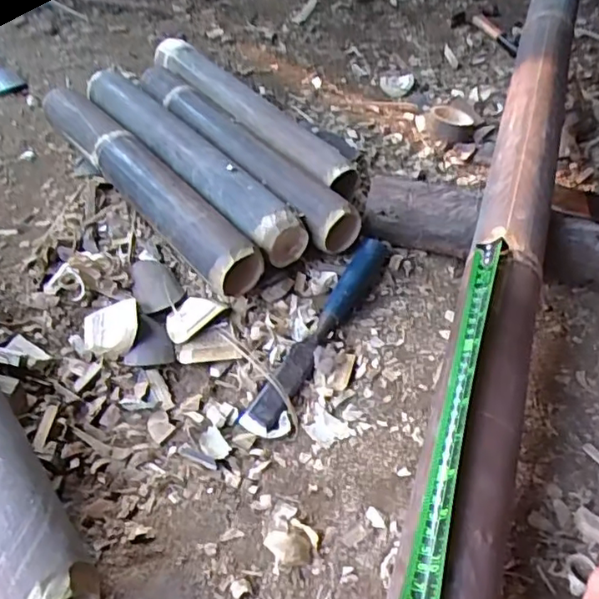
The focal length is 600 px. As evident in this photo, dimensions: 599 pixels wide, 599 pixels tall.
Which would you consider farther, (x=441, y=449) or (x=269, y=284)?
(x=269, y=284)

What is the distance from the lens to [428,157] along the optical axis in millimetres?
743

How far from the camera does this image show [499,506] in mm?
352

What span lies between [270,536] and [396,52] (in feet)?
2.780

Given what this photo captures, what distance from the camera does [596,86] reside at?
0.939m

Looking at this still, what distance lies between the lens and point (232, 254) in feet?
1.692

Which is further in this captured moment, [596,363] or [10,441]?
[596,363]

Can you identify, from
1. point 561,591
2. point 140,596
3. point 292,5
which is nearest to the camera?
point 140,596

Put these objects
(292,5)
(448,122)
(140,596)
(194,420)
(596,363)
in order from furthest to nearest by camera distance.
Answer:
(292,5) → (448,122) → (596,363) → (194,420) → (140,596)

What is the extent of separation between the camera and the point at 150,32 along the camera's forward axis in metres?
0.945

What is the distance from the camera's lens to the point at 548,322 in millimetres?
576

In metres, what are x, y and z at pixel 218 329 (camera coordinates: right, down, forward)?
(-0.072, 0.026, 0.532)

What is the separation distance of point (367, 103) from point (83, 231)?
45.5 cm

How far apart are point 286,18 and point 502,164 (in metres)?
0.602

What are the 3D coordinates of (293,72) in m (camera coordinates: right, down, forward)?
(-0.010, -0.348, 0.915)

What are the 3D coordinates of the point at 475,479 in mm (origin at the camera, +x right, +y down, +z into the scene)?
(106, 108, 360)

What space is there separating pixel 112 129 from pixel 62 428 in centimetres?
34.8

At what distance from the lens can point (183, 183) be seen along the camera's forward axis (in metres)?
0.594

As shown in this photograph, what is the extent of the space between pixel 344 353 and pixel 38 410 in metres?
0.255

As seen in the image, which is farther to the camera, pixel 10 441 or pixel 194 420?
pixel 194 420

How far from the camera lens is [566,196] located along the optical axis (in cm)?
70.2

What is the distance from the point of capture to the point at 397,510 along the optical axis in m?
0.432

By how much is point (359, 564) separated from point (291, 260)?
0.922 ft
